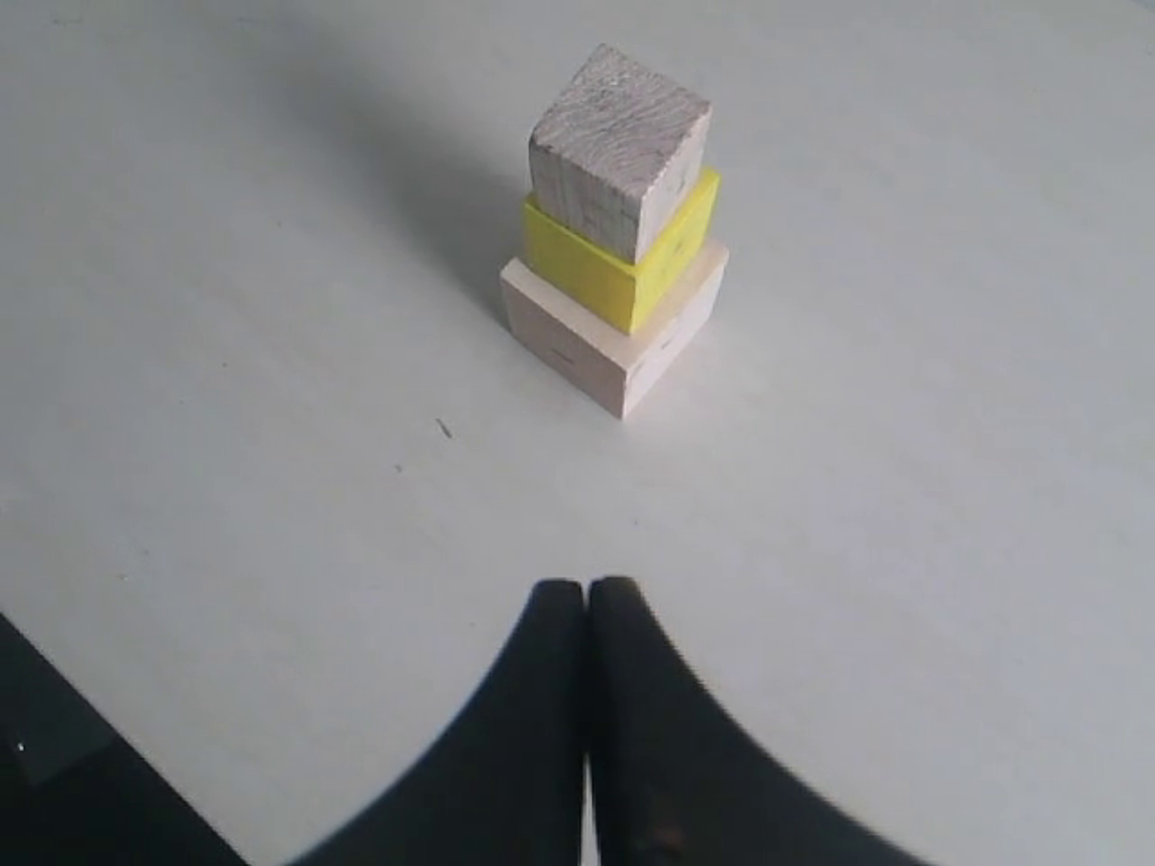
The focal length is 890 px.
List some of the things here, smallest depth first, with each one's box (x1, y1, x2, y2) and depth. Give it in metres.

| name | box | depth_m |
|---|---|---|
| light wooden block | [529, 45, 711, 263] | 0.320 |
| yellow block | [523, 168, 720, 334] | 0.380 |
| light wooden block | [500, 240, 729, 419] | 0.423 |

